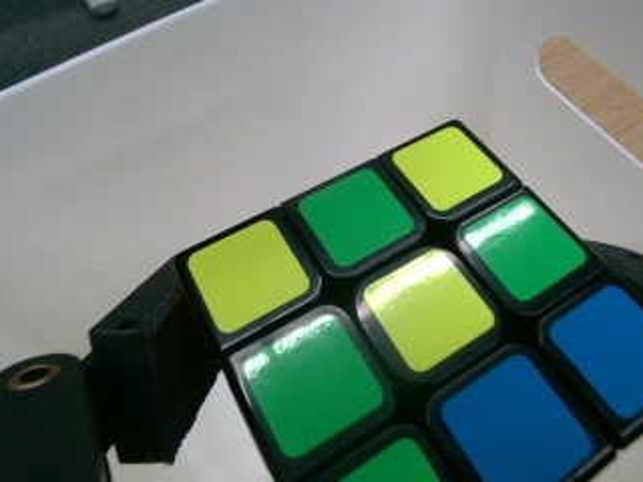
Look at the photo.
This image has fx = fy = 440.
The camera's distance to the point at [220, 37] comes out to 15.4 cm.
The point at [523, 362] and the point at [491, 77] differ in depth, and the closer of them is the point at [523, 362].
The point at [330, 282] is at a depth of 7.3 cm.
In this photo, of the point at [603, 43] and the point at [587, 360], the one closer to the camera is the point at [587, 360].
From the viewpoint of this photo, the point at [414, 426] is 6.1 cm away.
